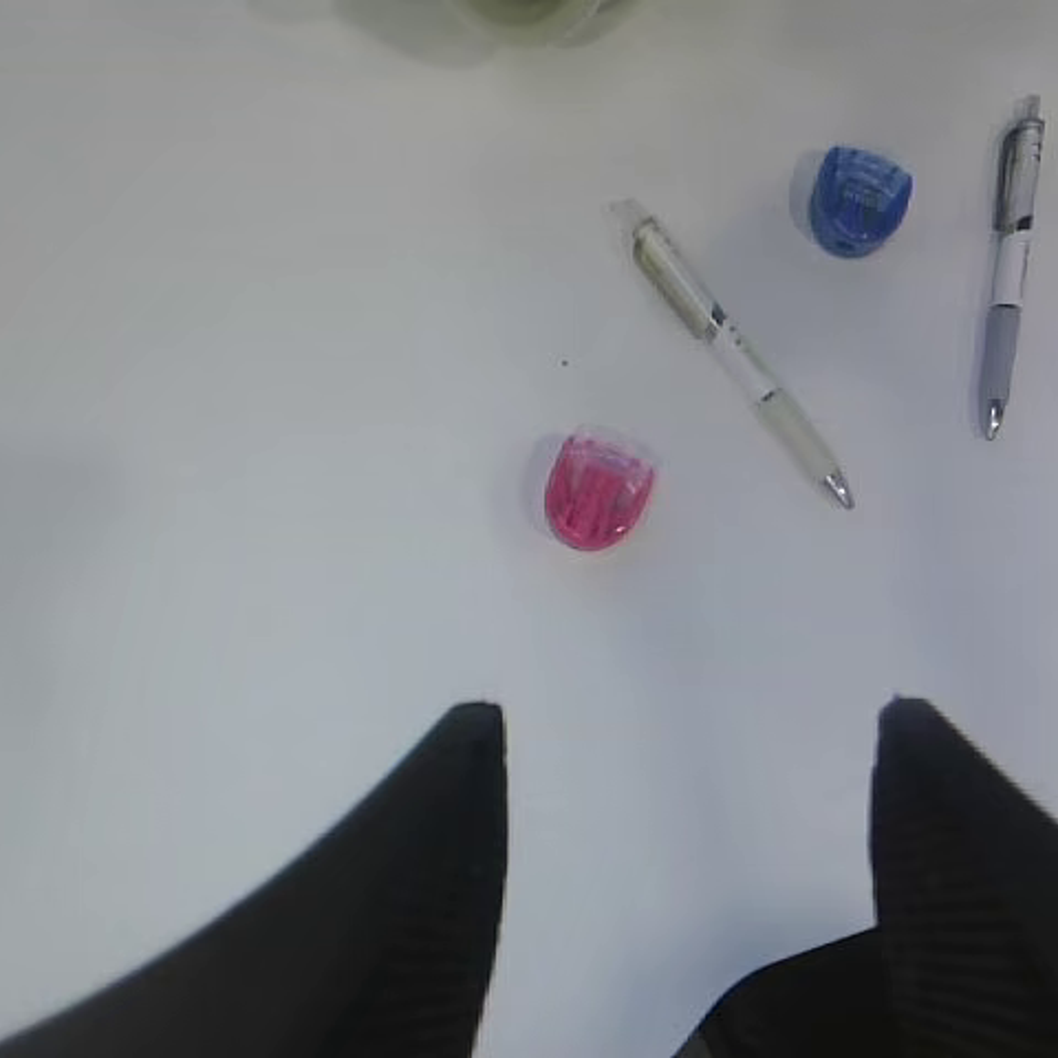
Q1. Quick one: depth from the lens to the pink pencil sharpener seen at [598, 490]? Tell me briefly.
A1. I'd say 16 inches.

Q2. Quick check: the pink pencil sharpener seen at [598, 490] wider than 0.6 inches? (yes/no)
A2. Yes

